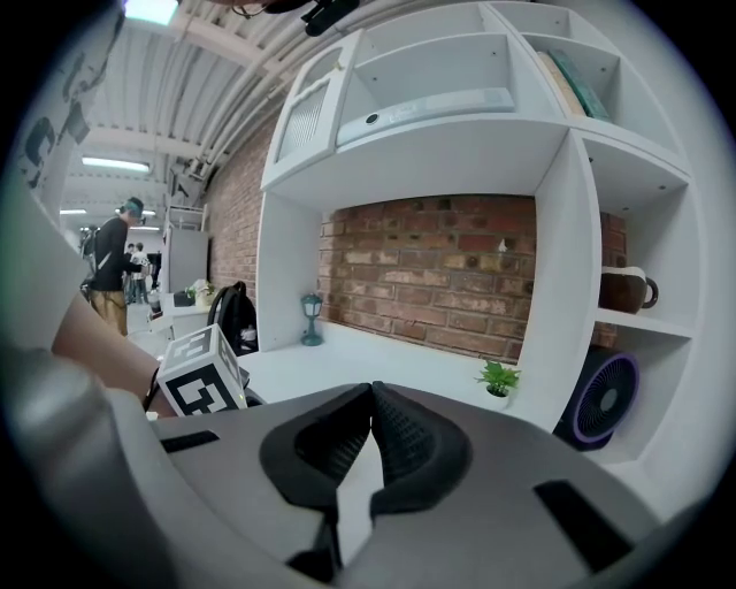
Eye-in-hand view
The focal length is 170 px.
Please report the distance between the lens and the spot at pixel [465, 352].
about 49.5 centimeters

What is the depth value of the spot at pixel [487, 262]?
about 45.4 centimeters

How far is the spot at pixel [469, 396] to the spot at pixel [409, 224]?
about 54.7 centimeters

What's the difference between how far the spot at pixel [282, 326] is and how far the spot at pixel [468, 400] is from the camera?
about 23.5 centimeters

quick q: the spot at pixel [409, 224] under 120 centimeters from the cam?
yes

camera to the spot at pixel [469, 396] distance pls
about 36.8 centimeters

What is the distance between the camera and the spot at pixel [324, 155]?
about 31.2 centimeters

